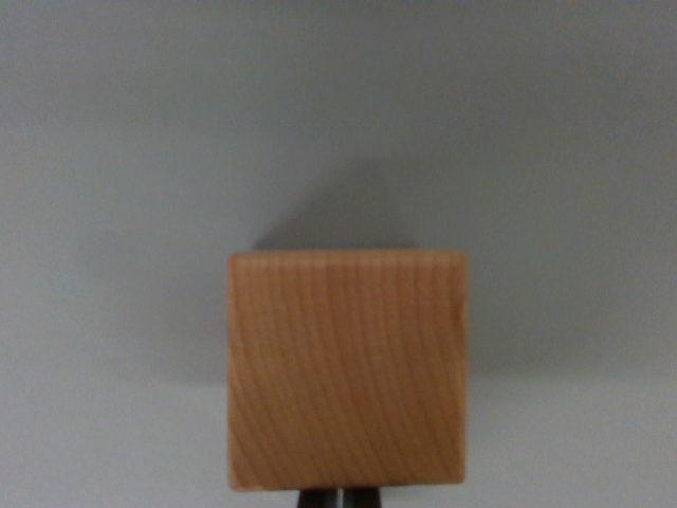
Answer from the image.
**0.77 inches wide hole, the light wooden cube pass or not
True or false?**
False.

